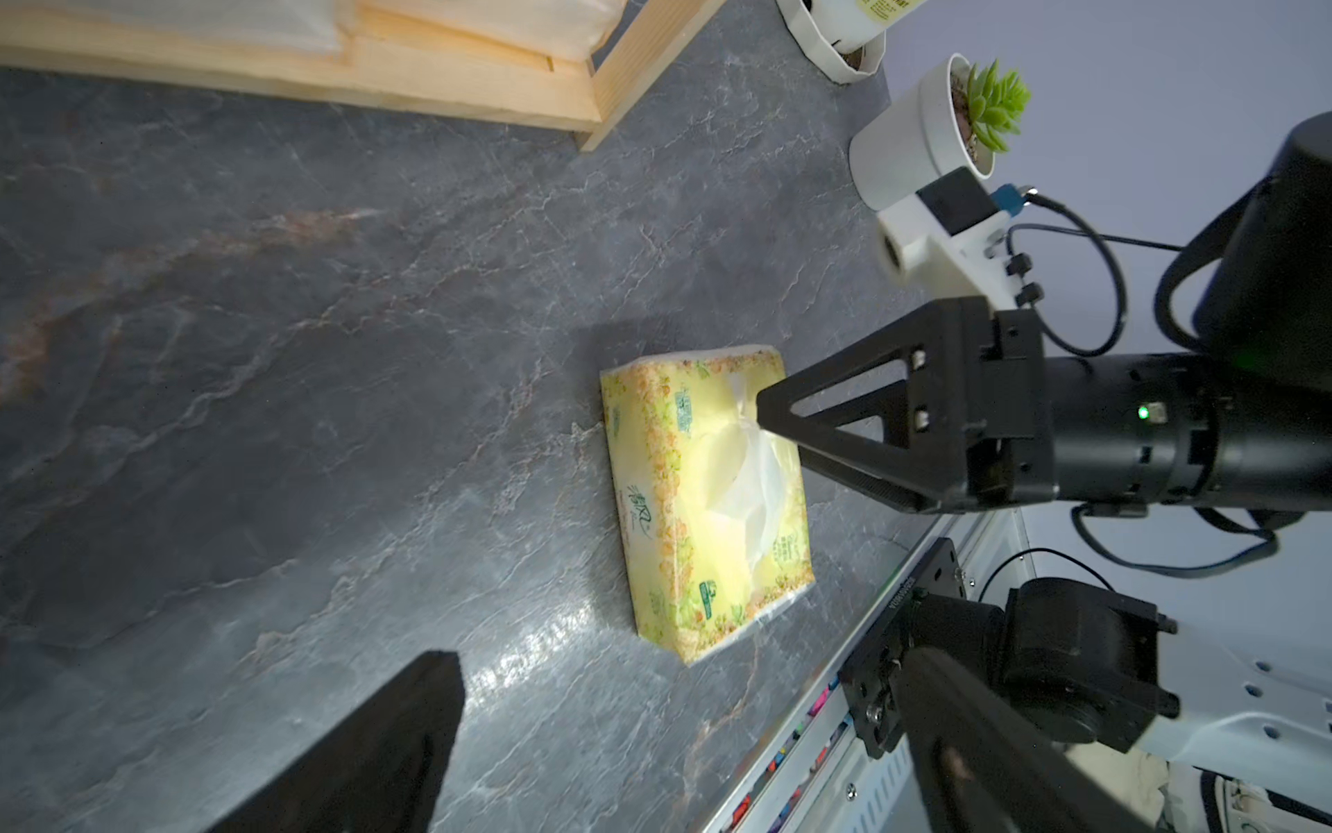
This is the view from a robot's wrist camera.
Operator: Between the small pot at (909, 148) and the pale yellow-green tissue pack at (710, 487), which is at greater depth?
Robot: The small pot
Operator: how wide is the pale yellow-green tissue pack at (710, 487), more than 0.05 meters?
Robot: Yep
